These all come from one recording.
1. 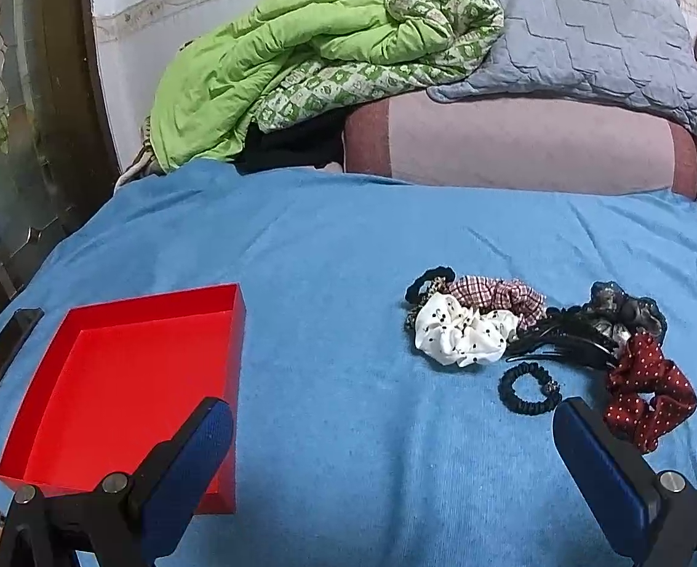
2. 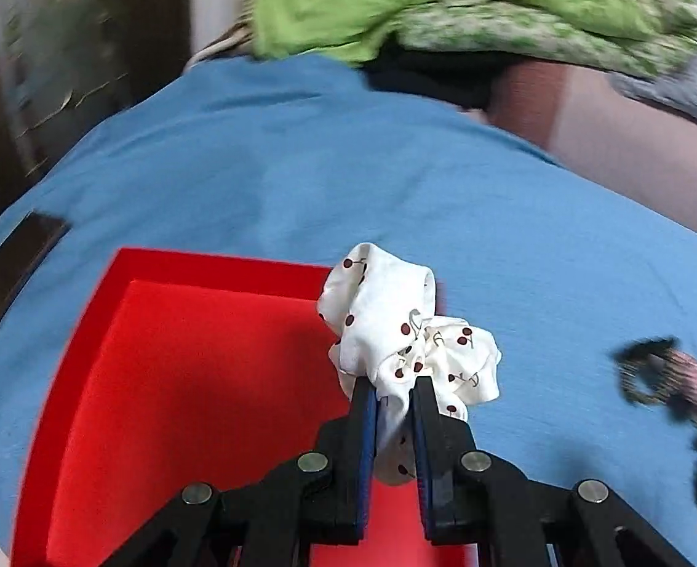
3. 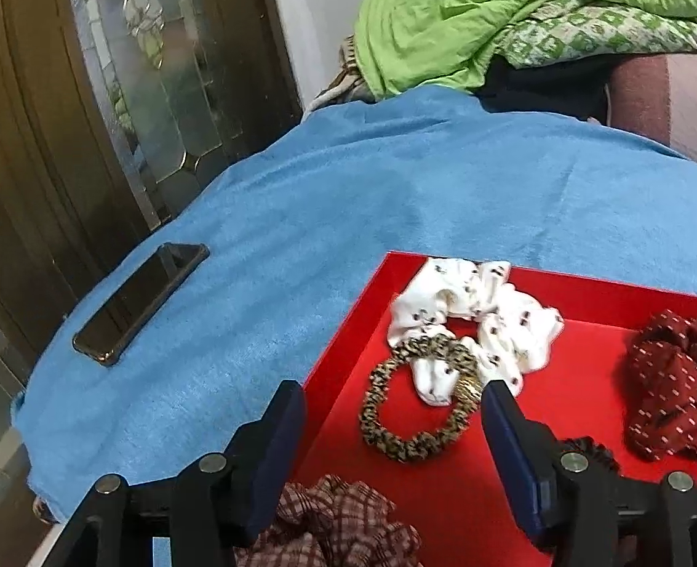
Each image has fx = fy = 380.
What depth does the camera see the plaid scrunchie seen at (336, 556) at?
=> 10.6 centimeters
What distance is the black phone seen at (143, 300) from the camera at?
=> 31.6 centimeters
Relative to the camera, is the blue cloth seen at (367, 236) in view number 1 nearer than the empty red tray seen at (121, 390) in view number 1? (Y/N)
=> N
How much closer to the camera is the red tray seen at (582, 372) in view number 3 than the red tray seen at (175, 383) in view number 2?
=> 3.4 centimeters
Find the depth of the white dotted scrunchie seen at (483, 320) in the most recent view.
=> 17.9 centimeters
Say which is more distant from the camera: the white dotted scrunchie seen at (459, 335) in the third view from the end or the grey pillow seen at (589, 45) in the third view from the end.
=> the grey pillow
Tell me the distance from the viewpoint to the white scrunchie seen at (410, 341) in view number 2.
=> 11.3 centimeters
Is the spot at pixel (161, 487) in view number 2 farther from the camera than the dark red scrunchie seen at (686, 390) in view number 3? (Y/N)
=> Y
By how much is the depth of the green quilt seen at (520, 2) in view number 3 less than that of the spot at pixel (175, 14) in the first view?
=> 40.7 centimeters
